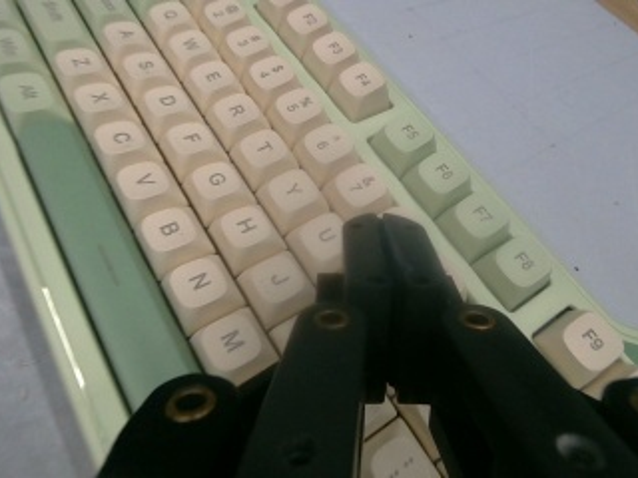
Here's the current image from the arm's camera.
Operator: Depth of the spot at pixel <0, 114> from the viewer? Measure in inches. Format: JSON
Robot: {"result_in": 5.8}
Operator: So how far away from us is the space bar @ <82, 218> in this picture? Measure in inches. Format: JSON
Robot: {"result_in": 4.9}
Operator: Estimate the camera's range to the spot at pixel <563, 56>. Measure in inches. Format: JSON
Robot: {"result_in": 10.1}
